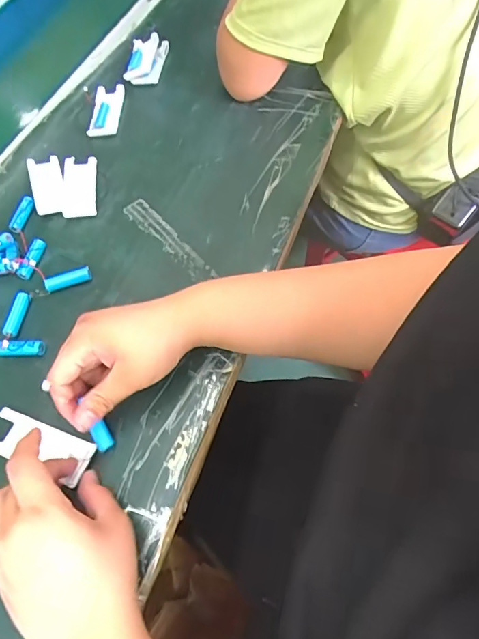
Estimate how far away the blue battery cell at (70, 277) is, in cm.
50.0
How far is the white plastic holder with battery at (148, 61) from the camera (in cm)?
71.6
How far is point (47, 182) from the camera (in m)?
0.57
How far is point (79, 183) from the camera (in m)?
0.58
